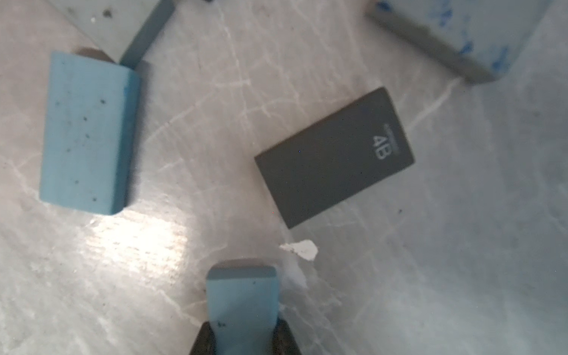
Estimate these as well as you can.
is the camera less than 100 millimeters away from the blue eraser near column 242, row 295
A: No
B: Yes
B
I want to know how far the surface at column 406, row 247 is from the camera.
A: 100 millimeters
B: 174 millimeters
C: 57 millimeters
A
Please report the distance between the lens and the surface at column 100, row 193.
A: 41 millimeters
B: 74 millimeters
B
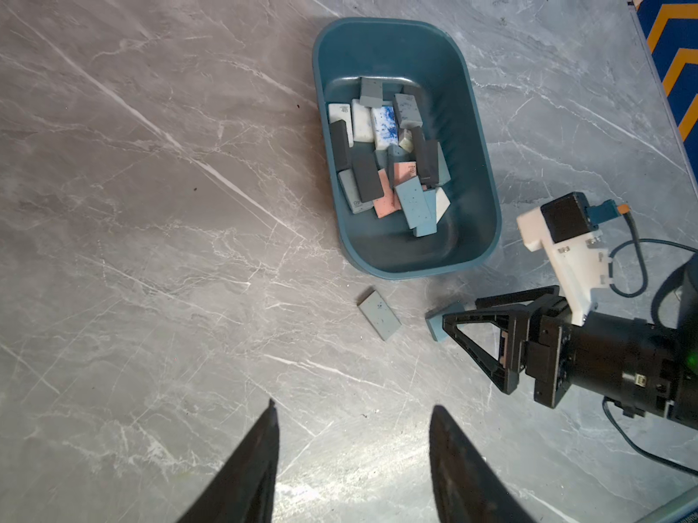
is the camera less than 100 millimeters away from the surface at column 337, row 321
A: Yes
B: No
B
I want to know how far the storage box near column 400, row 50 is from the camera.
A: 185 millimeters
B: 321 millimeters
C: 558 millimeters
B
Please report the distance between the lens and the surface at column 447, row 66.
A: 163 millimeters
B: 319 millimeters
B
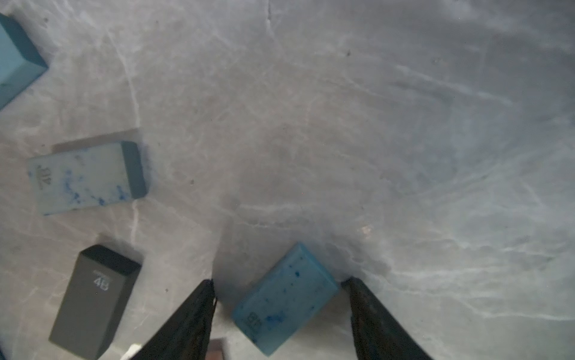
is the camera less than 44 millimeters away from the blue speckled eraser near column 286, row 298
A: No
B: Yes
A
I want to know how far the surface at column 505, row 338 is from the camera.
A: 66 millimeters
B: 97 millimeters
B
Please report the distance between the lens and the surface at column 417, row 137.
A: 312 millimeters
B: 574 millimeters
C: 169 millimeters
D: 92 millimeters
D
